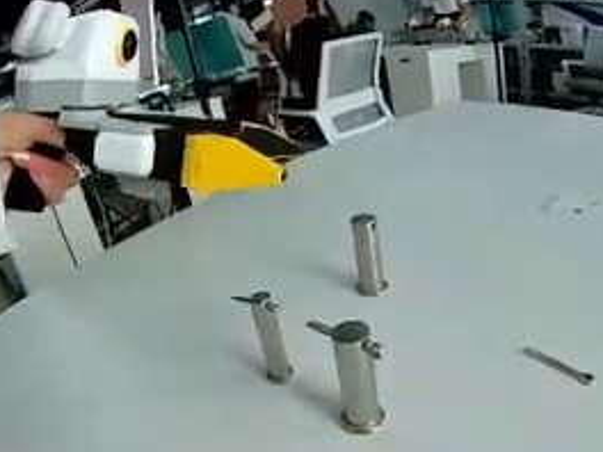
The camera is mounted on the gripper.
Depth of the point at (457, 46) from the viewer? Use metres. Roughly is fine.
The distance between the lens and the point at (457, 46) is 3.40 m.
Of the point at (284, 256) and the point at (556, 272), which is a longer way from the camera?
Seen from the camera, of the point at (284, 256) and the point at (556, 272) the further one is the point at (284, 256).
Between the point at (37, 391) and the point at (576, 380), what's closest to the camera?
For the point at (37, 391) versus the point at (576, 380), closer to the camera is the point at (576, 380).
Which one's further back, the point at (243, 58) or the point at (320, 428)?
From the camera's viewpoint, the farther of the point at (243, 58) and the point at (320, 428) is the point at (243, 58).
